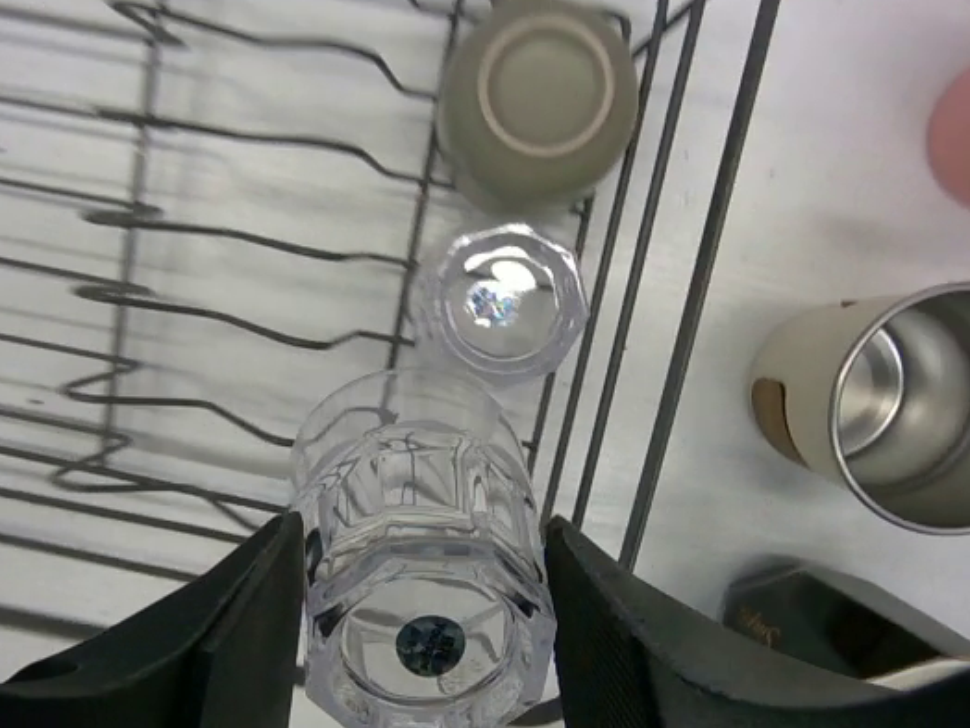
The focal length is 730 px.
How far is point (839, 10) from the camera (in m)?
0.269
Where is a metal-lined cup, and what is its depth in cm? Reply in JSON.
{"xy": [887, 408], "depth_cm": 29.2}
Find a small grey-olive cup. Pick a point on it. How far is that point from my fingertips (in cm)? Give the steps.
Where the fingertips would meet: pixel (422, 516), depth ≈ 14.9 cm
Small grey-olive cup: pixel (537, 99), depth ≈ 20.7 cm
Forward = object depth - fingertip depth = 20.7 - 14.9 = 5.8 cm
Right of the fingertips ≈ 3.2 cm
Down from the fingertips ≈ -11.2 cm
Distance = √(forward² + right² + down²) = √(5.8² + 3.2² + (-11.2)²) = 13.0 cm
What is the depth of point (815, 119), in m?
0.276
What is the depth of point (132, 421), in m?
0.308
